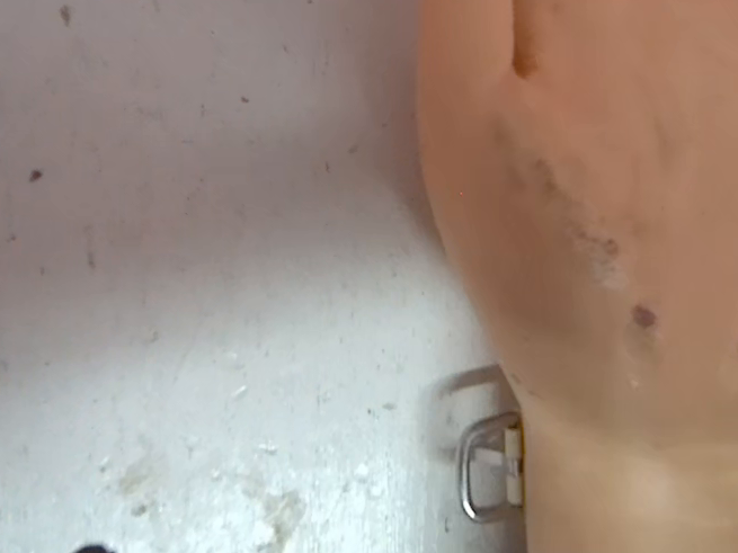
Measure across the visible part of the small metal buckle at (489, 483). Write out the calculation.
Real size ≈ 2.2 cm
Opposite edges: (489, 416), (489, 522)
Size in pixels = 522 - 416 = 106 px
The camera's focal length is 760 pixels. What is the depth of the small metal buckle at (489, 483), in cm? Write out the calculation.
Depth = focal length × real size / size in pixels = 760 × 2.2 / 106 = 15.8 cm
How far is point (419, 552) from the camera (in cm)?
16.0
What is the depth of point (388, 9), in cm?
14.6
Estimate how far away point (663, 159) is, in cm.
14.1
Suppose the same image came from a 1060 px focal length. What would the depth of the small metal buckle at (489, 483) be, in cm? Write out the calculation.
Depth = focal length × real size / size in pixels = 1060 × 2.2 / 106 = 22.0 cm
